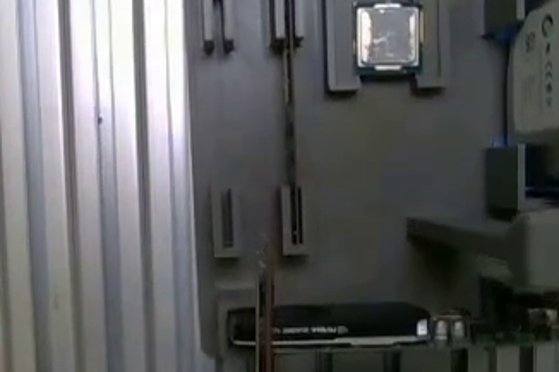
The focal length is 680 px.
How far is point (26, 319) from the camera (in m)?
0.38
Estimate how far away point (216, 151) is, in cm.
36.4
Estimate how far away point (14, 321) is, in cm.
37.7
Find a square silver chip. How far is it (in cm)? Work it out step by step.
Position in the image: (388, 28)
Endpoints: (388, 4), (388, 71)
Apparent span = 71 - 4 = 67 px
Real span ~ 3.4 cm
Distance from the camera = focal length * real span / apparent span = 680 * 3.4 / 67 = 34.5 cm
